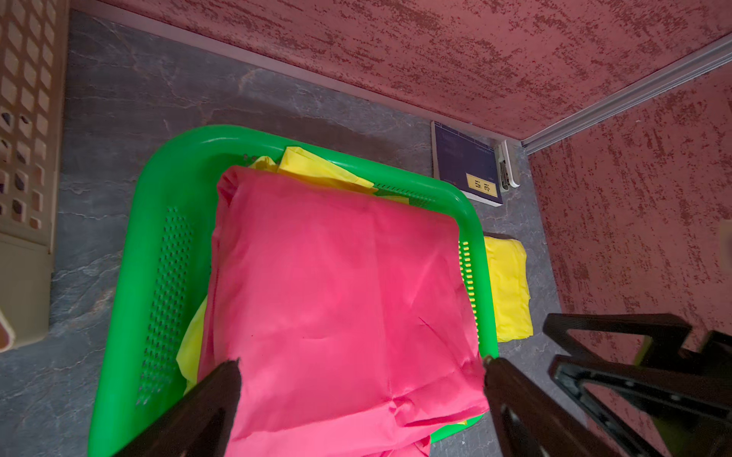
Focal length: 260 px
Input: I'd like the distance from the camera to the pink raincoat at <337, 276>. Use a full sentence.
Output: From where the picture was taken, the pink raincoat at <337, 276> is about 0.219 m away.
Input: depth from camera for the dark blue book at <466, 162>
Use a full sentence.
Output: The estimated depth of the dark blue book at <466, 162> from the camera is 0.521 m.
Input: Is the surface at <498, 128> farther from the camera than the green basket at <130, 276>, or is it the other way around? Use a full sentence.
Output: For the surface at <498, 128> versus the green basket at <130, 276>, the deeper object is the surface at <498, 128>.
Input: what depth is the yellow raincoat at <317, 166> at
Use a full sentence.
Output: The yellow raincoat at <317, 166> sits 0.254 m from the camera.
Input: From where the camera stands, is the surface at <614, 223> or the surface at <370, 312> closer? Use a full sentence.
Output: Of the two, the surface at <614, 223> and the surface at <370, 312>, the one nearest the camera is the surface at <370, 312>.
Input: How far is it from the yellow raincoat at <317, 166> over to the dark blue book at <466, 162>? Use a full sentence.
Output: The real-world distance between the yellow raincoat at <317, 166> and the dark blue book at <466, 162> is approximately 0.375 m.
